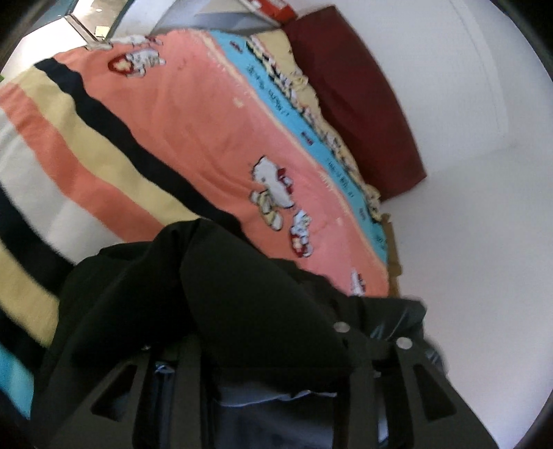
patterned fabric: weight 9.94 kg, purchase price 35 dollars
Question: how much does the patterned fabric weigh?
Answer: the patterned fabric weighs 9.94 kg.

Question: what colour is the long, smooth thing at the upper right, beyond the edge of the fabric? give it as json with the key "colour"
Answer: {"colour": "dark red"}

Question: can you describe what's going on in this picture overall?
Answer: a wide-angle wrist camera is looking out over a patterned fabric surface with stripes and little cartoon characters. a black gripper fills much of the lower part of the view, and there's a pale, plain surface off to the right.

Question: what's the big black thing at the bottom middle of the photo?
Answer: the gripper

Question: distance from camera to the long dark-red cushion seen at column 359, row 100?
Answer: 105.2 centimetres.

